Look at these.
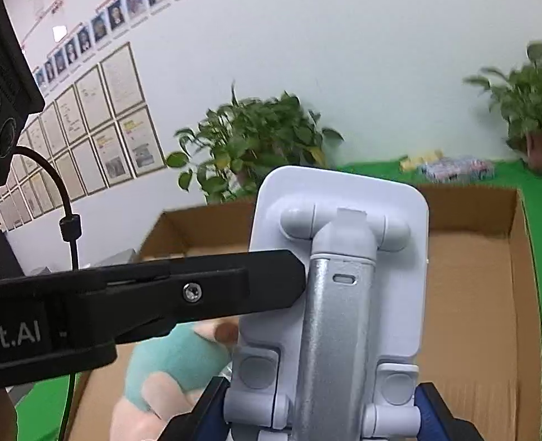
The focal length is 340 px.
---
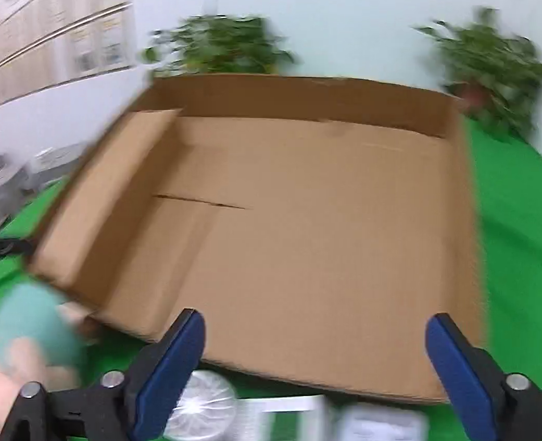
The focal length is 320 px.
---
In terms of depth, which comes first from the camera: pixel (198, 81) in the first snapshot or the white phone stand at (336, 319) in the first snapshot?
white phone stand at (336, 319) in the first snapshot

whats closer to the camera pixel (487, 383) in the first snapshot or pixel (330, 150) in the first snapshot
pixel (487, 383) in the first snapshot

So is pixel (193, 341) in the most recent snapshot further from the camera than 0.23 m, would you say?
No

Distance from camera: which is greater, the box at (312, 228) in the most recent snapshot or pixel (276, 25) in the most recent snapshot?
pixel (276, 25) in the most recent snapshot

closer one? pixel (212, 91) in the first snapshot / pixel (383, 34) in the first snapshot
pixel (383, 34) in the first snapshot

